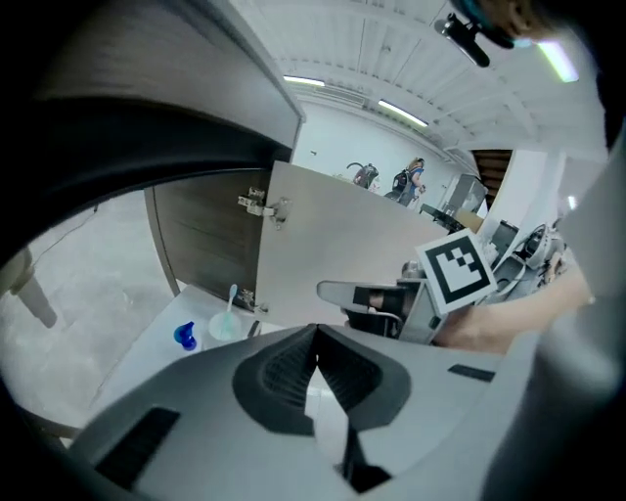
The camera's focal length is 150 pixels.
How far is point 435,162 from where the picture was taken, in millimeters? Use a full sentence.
Looking through the camera, point 435,162 is about 3231 millimeters away.
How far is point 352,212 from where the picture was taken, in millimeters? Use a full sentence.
Looking through the camera, point 352,212 is about 247 millimeters away.
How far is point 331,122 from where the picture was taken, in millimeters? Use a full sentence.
Looking through the camera, point 331,122 is about 3368 millimeters away.
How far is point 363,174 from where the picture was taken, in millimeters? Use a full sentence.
Looking through the camera, point 363,174 is about 3536 millimeters away.
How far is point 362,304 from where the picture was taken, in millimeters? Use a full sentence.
Looking through the camera, point 362,304 is about 149 millimeters away.
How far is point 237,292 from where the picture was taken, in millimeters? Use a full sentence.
Looking through the camera, point 237,292 is about 422 millimeters away.
